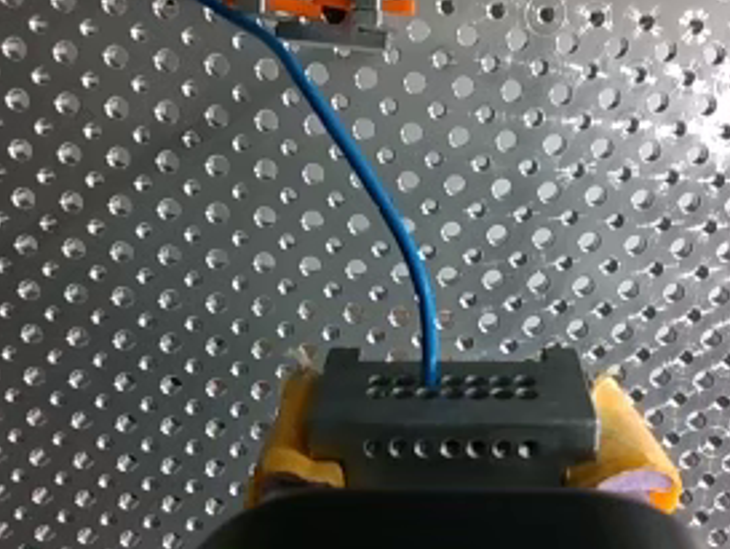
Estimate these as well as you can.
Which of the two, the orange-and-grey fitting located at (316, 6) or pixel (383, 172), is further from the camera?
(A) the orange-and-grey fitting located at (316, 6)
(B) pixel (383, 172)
B
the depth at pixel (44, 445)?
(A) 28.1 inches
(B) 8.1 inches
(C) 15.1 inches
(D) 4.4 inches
C
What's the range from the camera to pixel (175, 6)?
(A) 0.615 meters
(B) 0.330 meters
B
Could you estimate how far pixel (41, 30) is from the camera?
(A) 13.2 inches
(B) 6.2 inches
A
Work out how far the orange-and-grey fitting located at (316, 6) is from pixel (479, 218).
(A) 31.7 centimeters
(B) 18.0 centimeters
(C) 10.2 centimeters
B
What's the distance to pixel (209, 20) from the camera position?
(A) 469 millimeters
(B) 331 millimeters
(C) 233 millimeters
B
